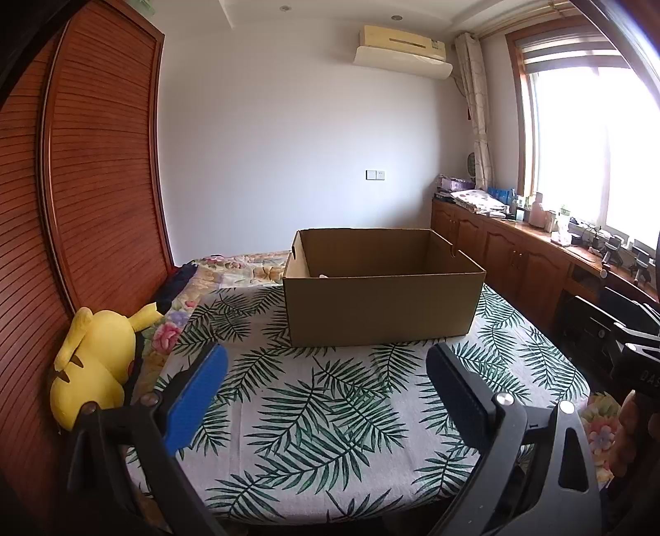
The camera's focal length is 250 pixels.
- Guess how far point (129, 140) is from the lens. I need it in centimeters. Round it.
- 69 cm
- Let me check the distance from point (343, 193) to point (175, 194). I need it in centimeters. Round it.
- 148 cm
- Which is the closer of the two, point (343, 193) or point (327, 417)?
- point (327, 417)
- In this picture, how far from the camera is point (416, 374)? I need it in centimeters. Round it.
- 32 cm
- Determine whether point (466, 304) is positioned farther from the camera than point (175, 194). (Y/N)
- N
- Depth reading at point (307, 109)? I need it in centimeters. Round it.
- 173 cm
